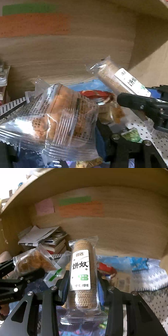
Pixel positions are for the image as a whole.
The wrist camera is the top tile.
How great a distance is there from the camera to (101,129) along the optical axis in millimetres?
86

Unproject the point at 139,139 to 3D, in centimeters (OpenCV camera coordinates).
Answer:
(14.6, 13.5, 23.9)

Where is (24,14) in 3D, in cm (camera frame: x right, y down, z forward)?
(-14.2, -18.2, 22.3)

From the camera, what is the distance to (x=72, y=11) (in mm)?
280

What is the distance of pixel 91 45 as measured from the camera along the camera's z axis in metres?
0.370

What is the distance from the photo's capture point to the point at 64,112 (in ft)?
0.247

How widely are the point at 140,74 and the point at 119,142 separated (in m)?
0.460

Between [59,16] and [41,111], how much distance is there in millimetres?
290

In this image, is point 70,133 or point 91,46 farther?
point 91,46

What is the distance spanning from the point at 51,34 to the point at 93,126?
0.282m

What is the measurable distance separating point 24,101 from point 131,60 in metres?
0.469

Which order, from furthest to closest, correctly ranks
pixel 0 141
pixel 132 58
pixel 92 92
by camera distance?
pixel 132 58 > pixel 92 92 > pixel 0 141

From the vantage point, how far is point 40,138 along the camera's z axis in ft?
0.203

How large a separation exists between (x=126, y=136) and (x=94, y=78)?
26.3 centimetres

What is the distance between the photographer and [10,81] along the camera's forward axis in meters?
0.293

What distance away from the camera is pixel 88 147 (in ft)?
0.251

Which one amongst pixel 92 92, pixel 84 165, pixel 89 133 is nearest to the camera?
pixel 89 133

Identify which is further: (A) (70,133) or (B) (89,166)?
(B) (89,166)

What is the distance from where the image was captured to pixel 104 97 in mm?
268

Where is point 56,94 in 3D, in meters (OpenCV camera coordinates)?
(-0.021, 0.009, 0.088)

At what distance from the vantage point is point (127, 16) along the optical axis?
376mm

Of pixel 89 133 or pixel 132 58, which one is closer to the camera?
pixel 89 133

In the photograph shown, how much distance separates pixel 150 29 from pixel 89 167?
49.9 centimetres
